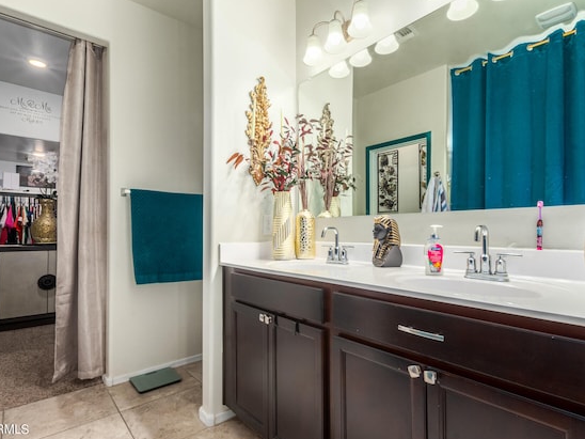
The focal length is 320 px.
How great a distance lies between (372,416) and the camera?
0.96 m

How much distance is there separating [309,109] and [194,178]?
1.07m

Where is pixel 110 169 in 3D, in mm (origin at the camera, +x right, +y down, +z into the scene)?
(-1186, -328, 2126)

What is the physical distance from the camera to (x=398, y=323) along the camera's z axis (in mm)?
891

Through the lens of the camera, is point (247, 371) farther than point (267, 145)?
No

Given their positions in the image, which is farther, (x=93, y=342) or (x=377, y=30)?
(x=93, y=342)

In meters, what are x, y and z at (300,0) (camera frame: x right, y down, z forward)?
(0.05, -1.42, 2.11)

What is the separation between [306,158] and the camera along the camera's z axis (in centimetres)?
202

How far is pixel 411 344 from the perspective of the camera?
2.82 feet

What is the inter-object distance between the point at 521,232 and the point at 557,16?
76cm

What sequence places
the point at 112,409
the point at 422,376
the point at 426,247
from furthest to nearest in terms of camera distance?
the point at 112,409 → the point at 426,247 → the point at 422,376

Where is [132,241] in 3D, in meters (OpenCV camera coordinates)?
(-1.06, 0.15, 2.15)

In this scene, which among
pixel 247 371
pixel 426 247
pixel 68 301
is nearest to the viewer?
pixel 426 247

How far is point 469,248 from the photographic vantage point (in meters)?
1.25

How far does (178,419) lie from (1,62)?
3503 millimetres

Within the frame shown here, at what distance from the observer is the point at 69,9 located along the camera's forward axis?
201cm

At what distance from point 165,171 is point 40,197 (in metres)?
2.12

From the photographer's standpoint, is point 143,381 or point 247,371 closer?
point 247,371

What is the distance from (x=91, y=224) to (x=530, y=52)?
2.47 m

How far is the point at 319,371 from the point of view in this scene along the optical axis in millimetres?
1129

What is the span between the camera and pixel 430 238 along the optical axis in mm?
1250

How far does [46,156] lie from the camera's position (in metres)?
4.00

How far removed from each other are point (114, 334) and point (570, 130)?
8.44ft
